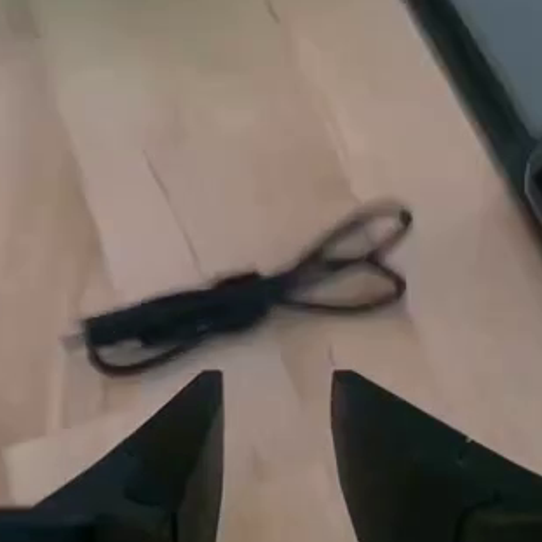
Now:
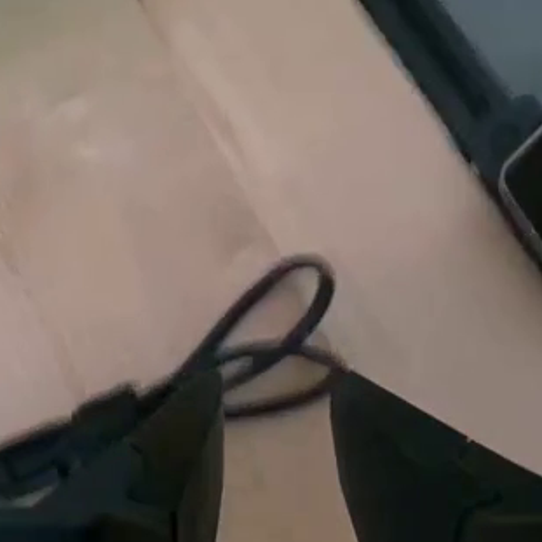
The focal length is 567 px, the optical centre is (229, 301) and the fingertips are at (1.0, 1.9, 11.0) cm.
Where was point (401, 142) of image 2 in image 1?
[455, 146]
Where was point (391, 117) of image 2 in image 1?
[448, 129]
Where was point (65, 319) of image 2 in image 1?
[197, 225]
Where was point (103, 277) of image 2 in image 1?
[231, 199]
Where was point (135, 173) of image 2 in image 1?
[260, 135]
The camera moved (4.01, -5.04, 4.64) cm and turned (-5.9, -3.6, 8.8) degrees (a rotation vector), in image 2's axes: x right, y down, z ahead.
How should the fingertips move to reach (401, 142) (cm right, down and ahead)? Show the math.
Same point in image 1: (455, 146)
Lens distortion: small
With the camera's turn undone = (455, 146) rotated by (5.9, 3.6, -8.8) degrees = (474, 38)
Shift in y = 38 - 142 = -104 px
Pixels from centre = 38 - 301 = -263 px
Depth = (focal length × move down - pixels from centre × move ahead) / shift = (567 × (-5.04) - (-263) × 4.64) / (-104) = (-2857.68 - (-1220.32)) / (-104) = -1637.36 / (-104) = 15.7 cm
Right of the camera = (x - centre x) × depth / focal length = (401 - 229) × 15.7 / 567 = 4.8 cm
Down from the camera = (y - centre y) × depth / focal length = (142 - 301) × 15.7 / 567 = -4.4 cm
From the fingertips = (right, down, depth) - fingertips = (4.8, -4.4, 15.7) - (1.0, 1.9, 11.0) = (3.8, -6.3, 4.7) cm
Would closing now pinch that exact spot? no
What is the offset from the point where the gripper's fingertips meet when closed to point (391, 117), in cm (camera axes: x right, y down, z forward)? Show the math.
Same point in image 1: (448, 129)
Lens distortion: small
With the camera's turn undone = (448, 129) rotated by (5.9, 3.6, -8.8) degrees = (464, 21)
Shift in y = 21 - 117 = -96 px
Pixels from centre = 21 - 301 = -280 px
Depth = (focal length × move down - pixels from centre × move ahead) / shift = (567 × (-5.04) - (-280) × 4.64) / (-96) = (-2857.68 - (-1299.2)) / (-96) = -1558.48 / (-96) = 16.2 cm
Right of the camera = (x - centre x) × depth / focal length = (391 - 229) × 16.2 / 567 = 4.6 cm
Down from the camera = (y - centre y) × depth / focal length = (117 - 301) × 16.2 / 567 = -5.3 cm
From the fingertips = (right, down, depth) - fingertips = (4.6, -5.3, 16.2) - (1.0, 1.9, 11.0) = (3.6, -7.2, 5.2) cm
Would closing now pinch that exact spot? no
